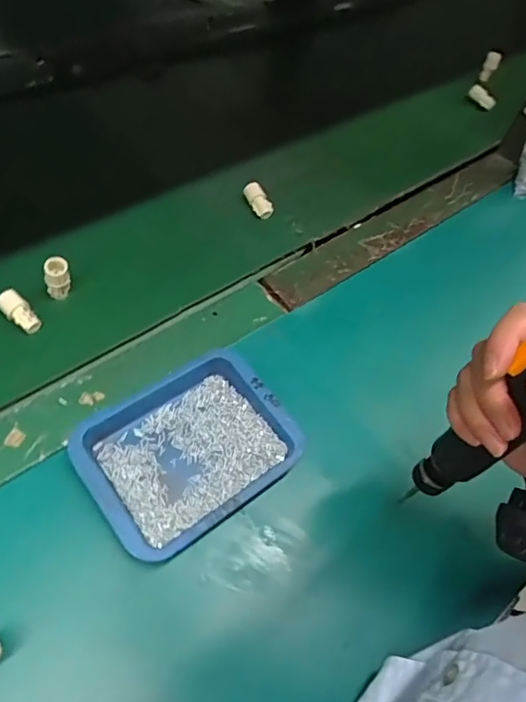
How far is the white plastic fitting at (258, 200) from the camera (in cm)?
60.3
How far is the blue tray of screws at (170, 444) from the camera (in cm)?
42.0
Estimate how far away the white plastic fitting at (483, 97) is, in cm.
83.1
